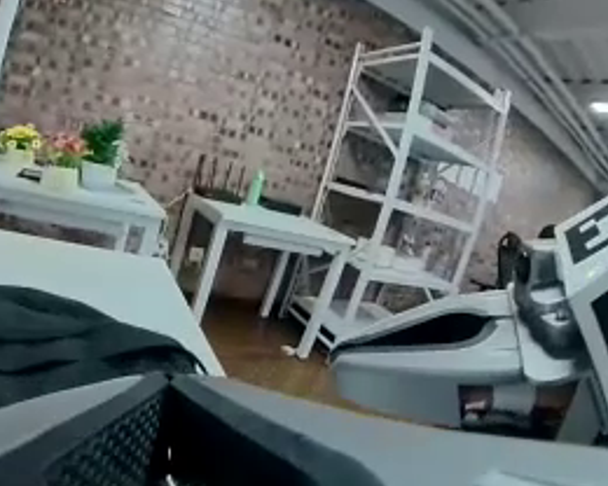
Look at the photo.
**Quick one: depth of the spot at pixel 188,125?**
185.3 centimeters

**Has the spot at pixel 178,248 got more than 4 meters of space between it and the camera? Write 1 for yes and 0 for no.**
0

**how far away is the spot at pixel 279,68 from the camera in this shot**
206.7 centimeters

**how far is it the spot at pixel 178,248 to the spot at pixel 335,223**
115.1 centimeters

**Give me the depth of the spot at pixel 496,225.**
401.6 centimeters

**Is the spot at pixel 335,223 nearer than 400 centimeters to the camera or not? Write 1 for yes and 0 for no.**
1

